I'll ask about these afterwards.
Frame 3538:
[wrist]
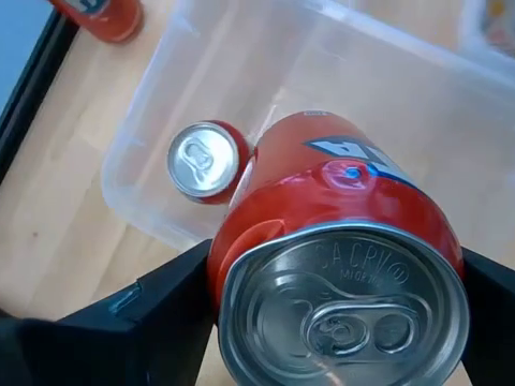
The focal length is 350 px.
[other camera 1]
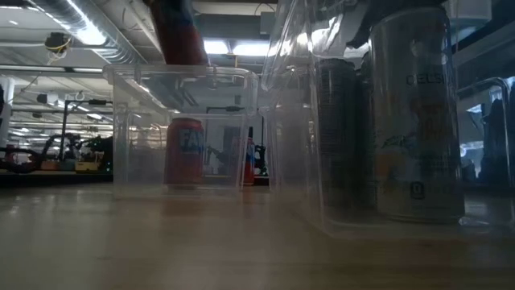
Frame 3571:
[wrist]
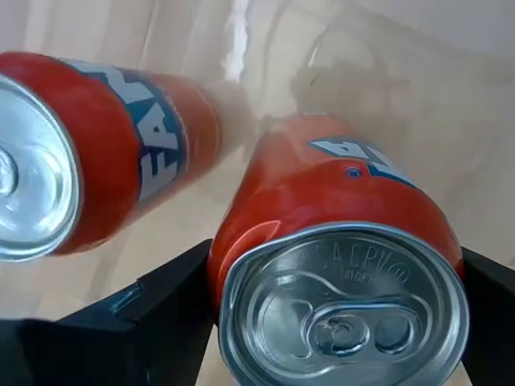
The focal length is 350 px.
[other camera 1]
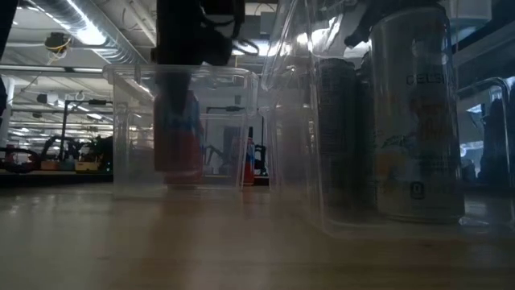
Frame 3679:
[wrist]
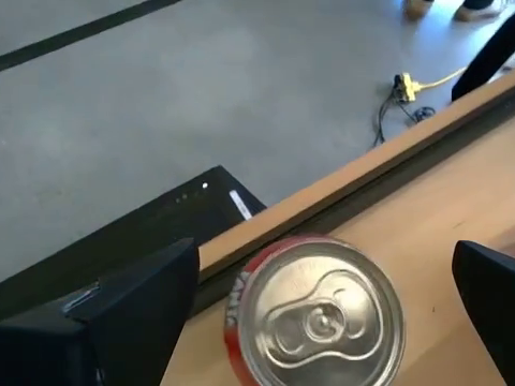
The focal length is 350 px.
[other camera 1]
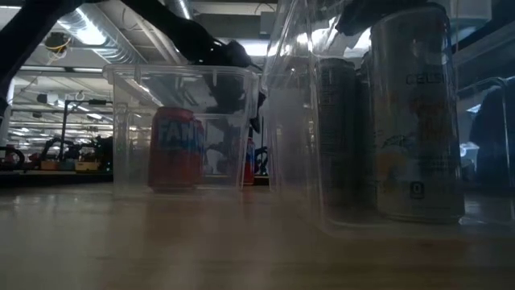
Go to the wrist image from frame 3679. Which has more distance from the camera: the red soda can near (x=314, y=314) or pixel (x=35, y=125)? pixel (x=35, y=125)
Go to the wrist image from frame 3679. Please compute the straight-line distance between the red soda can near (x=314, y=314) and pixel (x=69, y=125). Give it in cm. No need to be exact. 130
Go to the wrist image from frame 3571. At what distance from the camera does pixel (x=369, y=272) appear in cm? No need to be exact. 7
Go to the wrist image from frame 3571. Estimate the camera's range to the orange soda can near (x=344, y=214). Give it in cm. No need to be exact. 7
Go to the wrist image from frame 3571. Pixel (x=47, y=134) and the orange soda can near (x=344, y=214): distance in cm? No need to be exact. 9
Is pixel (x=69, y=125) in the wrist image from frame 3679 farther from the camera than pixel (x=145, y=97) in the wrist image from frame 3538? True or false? true
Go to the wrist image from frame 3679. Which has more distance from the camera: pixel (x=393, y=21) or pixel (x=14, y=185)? pixel (x=393, y=21)
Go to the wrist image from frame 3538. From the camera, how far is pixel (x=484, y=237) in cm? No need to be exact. 35
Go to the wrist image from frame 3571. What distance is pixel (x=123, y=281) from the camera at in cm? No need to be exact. 26
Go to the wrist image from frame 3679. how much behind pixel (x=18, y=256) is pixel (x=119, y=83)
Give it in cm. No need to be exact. 23
